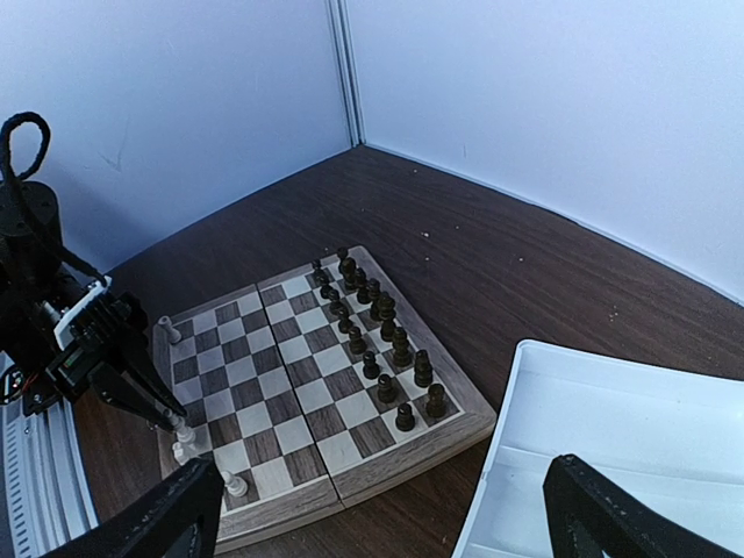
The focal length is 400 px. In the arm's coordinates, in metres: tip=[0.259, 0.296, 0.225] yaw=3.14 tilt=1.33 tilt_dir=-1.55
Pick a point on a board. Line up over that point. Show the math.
Board: at (287, 415)
Where the gripper would land: below the image
Offset right in the image ≈ -0.103 m
Offset up in the image ≈ 0.143 m
Image right, in the arm's axes = (cos(yaw), sin(yaw)) = (cos(3.14), sin(3.14)) = (-1.000, 0.002)
Image up, in the arm's axes = (-sin(yaw), cos(yaw)) = (-0.002, -1.000)
Move = offset right × image right + offset up × image up = -0.103 × (-1.000, 0.002) + 0.143 × (-0.002, -1.000) = (0.103, -0.143) m
Target = tip + move = (0.259, 0.296) + (0.103, -0.143) = (0.362, 0.153) m
Length of the move = √(0.103² + (-0.143)²) = 0.176 m
Lined up before the move (within 0.02 m)? 0.176 ≥ 0.02, so no
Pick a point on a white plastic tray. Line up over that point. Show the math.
White plastic tray: at (659, 430)
Where the gripper would land: below the image
Offset right in the image ≈ 0.230 m
Offset up in the image ≈ 0.092 m
Image right, in the arm's axes = (cos(yaw), sin(yaw)) = (cos(3.14), sin(3.14)) = (-1.000, 0.002)
Image up, in the arm's axes = (-sin(yaw), cos(yaw)) = (-0.002, -1.000)
Move = offset right × image right + offset up × image up = 0.230 × (-1.000, 0.002) + 0.092 × (-0.002, -1.000) = (-0.230, -0.092) m
Target = tip + move = (0.259, 0.296) + (-0.230, -0.092) = (0.029, 0.204) m
Length of the move = √((-0.230)² + (-0.092)²) = 0.248 m
Lined up before the move (within 0.02 m)? 0.248 ≥ 0.02, so no
